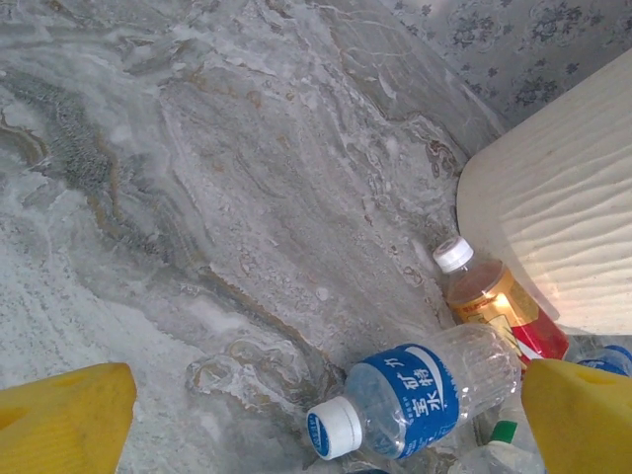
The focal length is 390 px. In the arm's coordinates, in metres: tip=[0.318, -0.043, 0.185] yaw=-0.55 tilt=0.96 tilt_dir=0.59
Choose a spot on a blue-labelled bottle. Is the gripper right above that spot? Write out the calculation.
Blue-labelled bottle: at (409, 392)
Where the gripper would land: (182, 390)
Offset right in the picture ≈ 0.117 m
Offset up in the picture ≈ -0.001 m
Picture right, in the arm's axes = (cos(yaw), sin(yaw)) = (cos(-0.55), sin(-0.55)) = (0.853, -0.523)
Picture up, in the arm's axes = (-sin(yaw), cos(yaw)) = (0.523, 0.853)
Move = offset right × picture right + offset up × picture up = 0.117 × (0.853, -0.523) + (-0.001) × (0.523, 0.853) = (0.099, -0.062) m
Target = tip + move = (0.318, -0.043) + (0.099, -0.062) = (0.417, -0.105) m
Length of the move = √(0.099² + (-0.062)²) = 0.117 m
Lined up (within 0.02 m)? 0.117 ≥ 0.02, so no
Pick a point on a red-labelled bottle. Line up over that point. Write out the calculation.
Red-labelled bottle: at (484, 293)
Where the gripper would land: (182, 390)
Offset right in the picture ≈ 0.211 m
Offset up in the picture ≈ 0.072 m
Picture right, in the arm's axes = (cos(yaw), sin(yaw)) = (cos(-0.55), sin(-0.55)) = (0.853, -0.523)
Picture up, in the arm's axes = (-sin(yaw), cos(yaw)) = (0.523, 0.853)
Move = offset right × picture right + offset up × picture up = 0.211 × (0.853, -0.523) + 0.072 × (0.523, 0.853) = (0.218, -0.049) m
Target = tip + move = (0.318, -0.043) + (0.218, -0.049) = (0.536, -0.092) m
Length of the move = √(0.218² + (-0.049)²) = 0.223 m
Lined up already (within 0.02 m)? 0.223 ≥ 0.02, so no
